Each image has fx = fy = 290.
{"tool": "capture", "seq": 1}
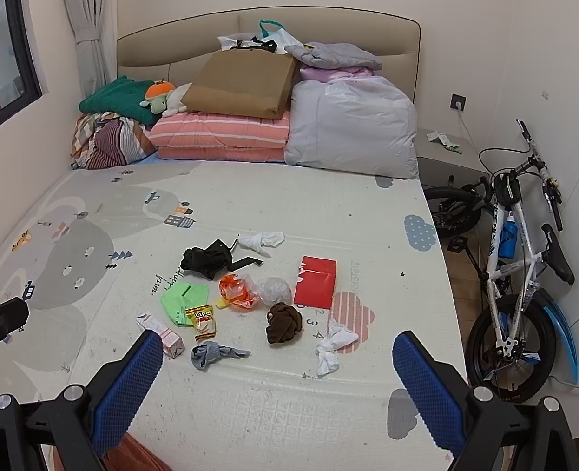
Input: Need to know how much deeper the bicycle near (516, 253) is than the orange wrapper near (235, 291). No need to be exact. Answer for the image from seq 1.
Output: Along the optical axis, the bicycle near (516, 253) is offset behind the orange wrapper near (235, 291) by 26 cm.
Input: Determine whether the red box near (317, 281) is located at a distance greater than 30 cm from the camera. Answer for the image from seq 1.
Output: Yes.
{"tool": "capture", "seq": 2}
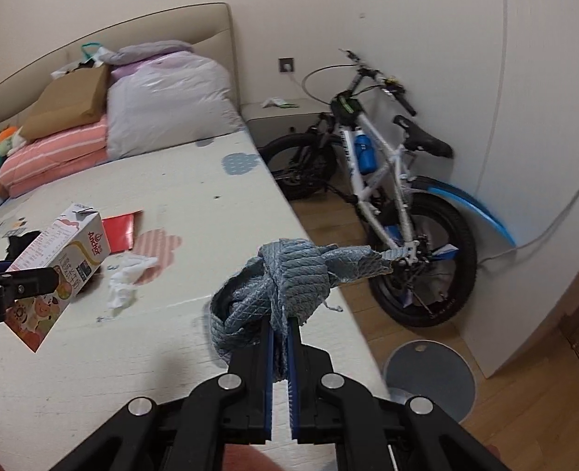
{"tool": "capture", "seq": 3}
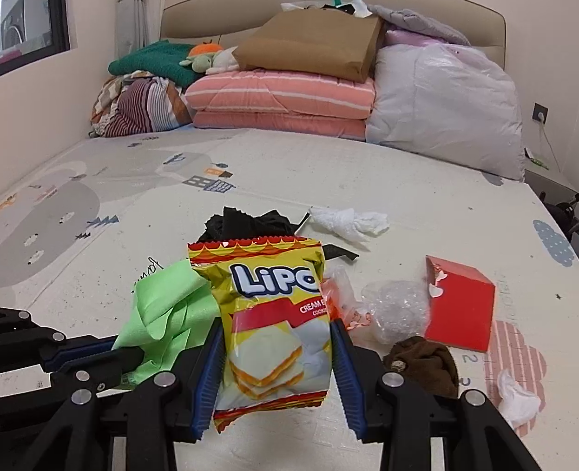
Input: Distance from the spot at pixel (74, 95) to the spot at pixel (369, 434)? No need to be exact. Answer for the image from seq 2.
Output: Taking depth into account, the spot at pixel (369, 434) and the spot at pixel (74, 95) are 129 cm apart.
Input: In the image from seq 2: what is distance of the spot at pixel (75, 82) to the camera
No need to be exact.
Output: The spot at pixel (75, 82) lies at roughly 82 cm from the camera.
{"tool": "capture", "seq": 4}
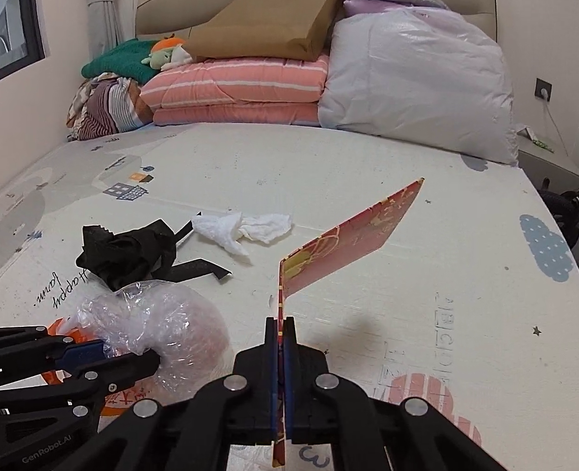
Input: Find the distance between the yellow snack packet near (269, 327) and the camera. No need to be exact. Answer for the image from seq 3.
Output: The camera is separated from the yellow snack packet near (269, 327) by 10 cm.
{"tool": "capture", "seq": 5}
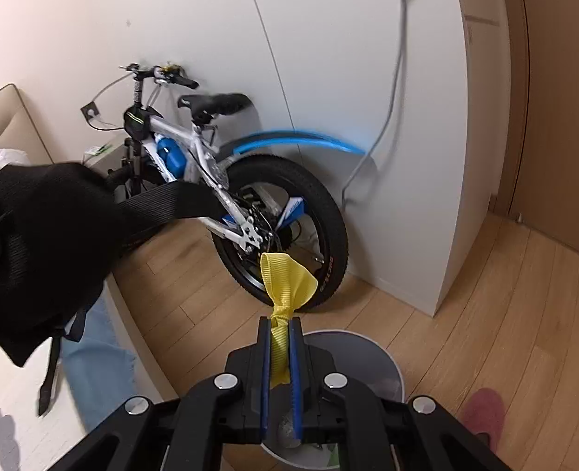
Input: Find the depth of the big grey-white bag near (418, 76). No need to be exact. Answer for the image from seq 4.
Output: The camera is separated from the big grey-white bag near (418, 76) by 50 cm.
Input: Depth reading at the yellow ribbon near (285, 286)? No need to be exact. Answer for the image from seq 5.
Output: The yellow ribbon near (285, 286) has a depth from the camera of 13 cm.
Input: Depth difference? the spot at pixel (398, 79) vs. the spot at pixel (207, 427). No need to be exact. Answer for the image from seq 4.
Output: Behind the spot at pixel (207, 427), at a greater camera distance, sits the spot at pixel (398, 79), by 47 cm.
